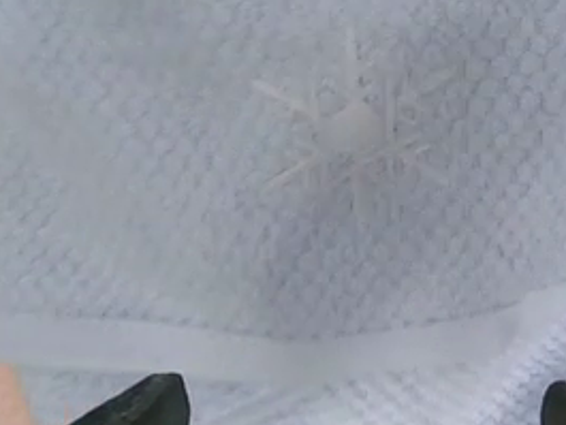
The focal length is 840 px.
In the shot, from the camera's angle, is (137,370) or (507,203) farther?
(137,370)

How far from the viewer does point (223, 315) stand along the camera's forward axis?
0.679ft

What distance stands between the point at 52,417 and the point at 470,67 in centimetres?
13.4

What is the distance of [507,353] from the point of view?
22.4 centimetres

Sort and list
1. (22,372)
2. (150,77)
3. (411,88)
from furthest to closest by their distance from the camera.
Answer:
(22,372) > (150,77) > (411,88)

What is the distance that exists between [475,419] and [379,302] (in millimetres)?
58

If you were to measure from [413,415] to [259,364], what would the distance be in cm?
4.5

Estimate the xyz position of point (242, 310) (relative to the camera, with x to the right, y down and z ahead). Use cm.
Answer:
(-1.0, 2.4, 20.6)

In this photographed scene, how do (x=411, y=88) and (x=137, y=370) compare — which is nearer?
(x=411, y=88)

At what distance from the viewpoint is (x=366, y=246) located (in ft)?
0.64

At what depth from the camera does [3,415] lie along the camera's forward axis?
0.24 m

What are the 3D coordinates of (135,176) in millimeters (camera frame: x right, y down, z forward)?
(-34, -8, 204)

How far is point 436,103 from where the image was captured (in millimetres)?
174

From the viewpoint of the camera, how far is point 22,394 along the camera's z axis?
22.4 cm

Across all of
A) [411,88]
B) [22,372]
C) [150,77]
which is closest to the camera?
[411,88]

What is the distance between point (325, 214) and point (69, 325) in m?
0.07

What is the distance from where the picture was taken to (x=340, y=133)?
0.599ft

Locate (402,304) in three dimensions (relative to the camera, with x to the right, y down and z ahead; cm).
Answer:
(2.9, 2.2, 20.0)

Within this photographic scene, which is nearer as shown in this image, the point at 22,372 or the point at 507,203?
the point at 507,203

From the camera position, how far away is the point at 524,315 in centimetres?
20.8

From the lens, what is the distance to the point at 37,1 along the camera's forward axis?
20.0 cm

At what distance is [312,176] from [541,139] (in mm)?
51
